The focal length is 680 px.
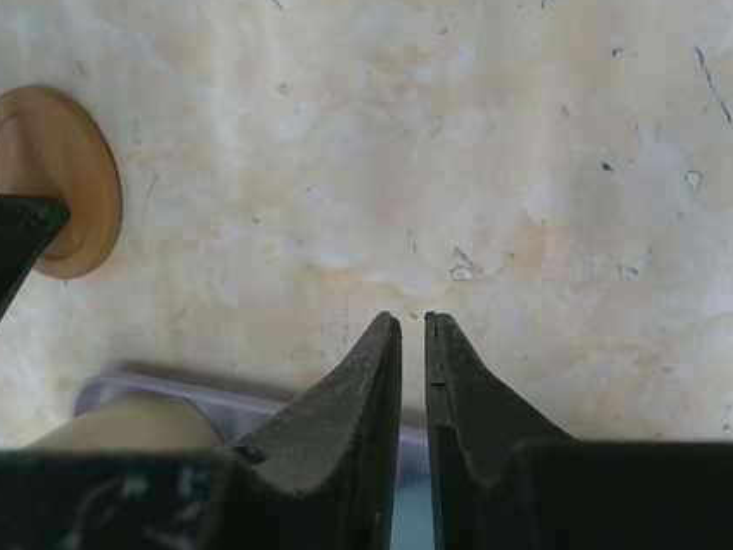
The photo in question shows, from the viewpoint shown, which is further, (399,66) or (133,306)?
(133,306)

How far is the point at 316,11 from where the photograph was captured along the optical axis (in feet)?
0.78

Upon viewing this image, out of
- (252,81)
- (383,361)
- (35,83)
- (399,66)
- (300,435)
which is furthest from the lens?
(35,83)

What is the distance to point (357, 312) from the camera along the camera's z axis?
0.27 metres

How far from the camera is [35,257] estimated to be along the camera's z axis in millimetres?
299

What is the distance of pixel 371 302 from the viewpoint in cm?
26.2

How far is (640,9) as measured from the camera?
0.19 m

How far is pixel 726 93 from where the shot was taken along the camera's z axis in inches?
7.18

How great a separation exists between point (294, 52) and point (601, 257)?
13.2 centimetres

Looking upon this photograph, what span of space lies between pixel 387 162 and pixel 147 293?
141 millimetres

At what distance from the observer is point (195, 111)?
27.6 centimetres

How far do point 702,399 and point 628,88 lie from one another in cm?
10.3

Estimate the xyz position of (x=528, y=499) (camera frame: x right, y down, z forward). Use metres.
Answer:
(0.009, 0.012, 0.038)

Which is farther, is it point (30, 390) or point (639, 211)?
point (30, 390)

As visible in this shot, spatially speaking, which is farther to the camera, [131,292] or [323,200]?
[131,292]

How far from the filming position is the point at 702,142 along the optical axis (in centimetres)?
18.9

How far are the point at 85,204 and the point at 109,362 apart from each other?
0.08 m

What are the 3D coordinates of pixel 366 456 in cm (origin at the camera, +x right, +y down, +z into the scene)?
(0.0, 2.1, 8.0)

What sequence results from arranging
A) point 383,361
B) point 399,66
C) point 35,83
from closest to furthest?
point 383,361
point 399,66
point 35,83

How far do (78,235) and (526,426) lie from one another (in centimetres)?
28.3

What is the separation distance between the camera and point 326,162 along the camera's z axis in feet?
0.83

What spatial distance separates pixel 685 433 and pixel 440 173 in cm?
12.0

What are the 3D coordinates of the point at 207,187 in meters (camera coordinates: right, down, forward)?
(-0.065, -0.037, 0.285)
